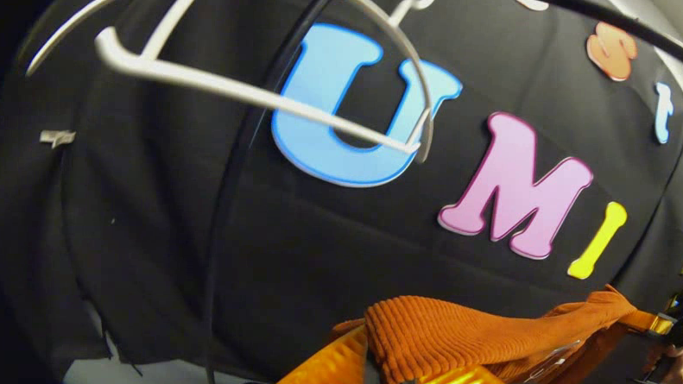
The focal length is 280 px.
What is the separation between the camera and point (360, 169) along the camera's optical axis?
20.03 inches

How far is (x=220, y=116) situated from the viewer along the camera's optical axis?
0.50 m

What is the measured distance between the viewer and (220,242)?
30.1 centimetres

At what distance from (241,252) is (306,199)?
211mm

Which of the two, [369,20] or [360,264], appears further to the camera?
[360,264]

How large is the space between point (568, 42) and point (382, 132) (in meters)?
0.57

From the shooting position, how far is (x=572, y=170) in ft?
1.64

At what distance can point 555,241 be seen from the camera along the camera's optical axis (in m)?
0.55

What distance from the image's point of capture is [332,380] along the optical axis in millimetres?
80

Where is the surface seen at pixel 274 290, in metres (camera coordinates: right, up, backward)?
(-0.166, -0.257, -0.599)

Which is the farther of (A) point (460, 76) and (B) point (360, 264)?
(B) point (360, 264)

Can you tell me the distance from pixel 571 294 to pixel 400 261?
0.64 meters

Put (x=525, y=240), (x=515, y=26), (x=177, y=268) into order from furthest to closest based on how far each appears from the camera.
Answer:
(x=177, y=268) > (x=525, y=240) > (x=515, y=26)

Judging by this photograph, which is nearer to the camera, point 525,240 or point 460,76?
point 460,76

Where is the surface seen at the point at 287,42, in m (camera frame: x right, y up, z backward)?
(-0.063, 0.175, -0.247)

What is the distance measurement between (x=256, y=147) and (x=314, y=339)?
55.7 centimetres

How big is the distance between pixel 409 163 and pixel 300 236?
27.2 centimetres

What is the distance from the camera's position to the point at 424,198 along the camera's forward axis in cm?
52.8

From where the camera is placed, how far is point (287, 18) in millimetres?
442

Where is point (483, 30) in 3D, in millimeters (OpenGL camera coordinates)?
(278, 396, -433)

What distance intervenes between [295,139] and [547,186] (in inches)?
22.41

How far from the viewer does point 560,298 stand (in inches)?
23.82

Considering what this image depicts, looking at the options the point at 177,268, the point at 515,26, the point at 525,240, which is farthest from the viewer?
the point at 177,268
